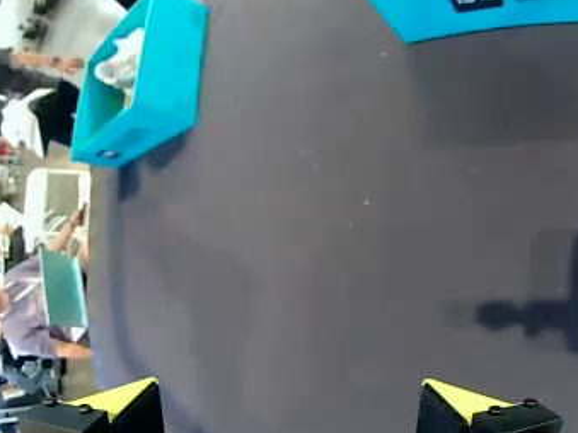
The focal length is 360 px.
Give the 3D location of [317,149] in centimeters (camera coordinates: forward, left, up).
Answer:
(46.8, -3.8, 8.9)

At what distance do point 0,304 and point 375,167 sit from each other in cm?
195.4

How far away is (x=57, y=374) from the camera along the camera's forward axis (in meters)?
3.785

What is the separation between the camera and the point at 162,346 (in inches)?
26.36

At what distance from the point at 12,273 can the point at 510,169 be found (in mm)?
2228

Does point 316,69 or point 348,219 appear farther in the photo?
point 316,69

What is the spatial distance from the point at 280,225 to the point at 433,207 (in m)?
0.215

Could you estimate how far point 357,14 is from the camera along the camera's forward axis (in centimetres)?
44.6

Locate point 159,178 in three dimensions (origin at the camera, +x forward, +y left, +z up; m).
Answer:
(0.722, 0.273, 0.085)

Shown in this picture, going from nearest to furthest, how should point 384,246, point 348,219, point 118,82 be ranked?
point 384,246, point 348,219, point 118,82

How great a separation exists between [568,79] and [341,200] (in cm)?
30.9

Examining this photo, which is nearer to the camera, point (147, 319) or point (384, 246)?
point (384, 246)

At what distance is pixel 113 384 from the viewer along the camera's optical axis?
0.843 metres

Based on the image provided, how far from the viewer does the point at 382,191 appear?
1.321 ft

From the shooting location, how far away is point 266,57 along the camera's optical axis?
0.551 meters

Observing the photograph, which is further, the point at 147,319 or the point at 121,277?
the point at 121,277

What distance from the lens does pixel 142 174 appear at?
2.542ft

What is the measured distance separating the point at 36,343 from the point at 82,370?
2.502 metres

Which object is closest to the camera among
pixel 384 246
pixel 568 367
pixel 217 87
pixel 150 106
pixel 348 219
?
pixel 568 367

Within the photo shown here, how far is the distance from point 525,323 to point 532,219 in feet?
0.335

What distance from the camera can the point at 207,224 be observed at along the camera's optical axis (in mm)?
600

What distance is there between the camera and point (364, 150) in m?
0.423

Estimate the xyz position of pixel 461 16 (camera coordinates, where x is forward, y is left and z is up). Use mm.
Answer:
(318, -186, 226)
